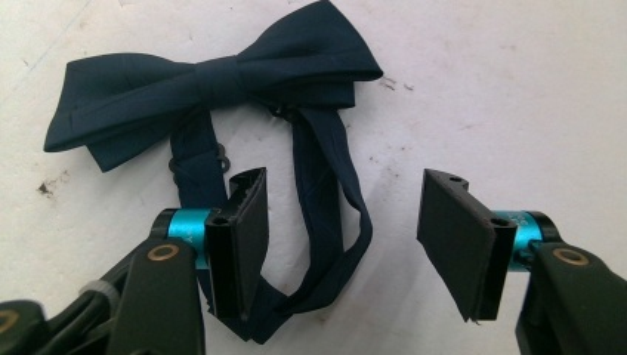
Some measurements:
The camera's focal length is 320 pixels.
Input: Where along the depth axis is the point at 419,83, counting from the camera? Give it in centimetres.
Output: 14.1 cm or so.
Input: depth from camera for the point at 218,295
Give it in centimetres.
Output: That's 7.2 cm.
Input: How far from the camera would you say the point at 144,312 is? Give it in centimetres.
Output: It's roughly 5.0 cm from the lens.
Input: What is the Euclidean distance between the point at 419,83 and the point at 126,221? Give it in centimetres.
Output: It's about 13.4 cm.
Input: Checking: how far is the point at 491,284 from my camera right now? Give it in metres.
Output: About 0.070 m.
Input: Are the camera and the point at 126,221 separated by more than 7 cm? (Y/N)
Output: Y.
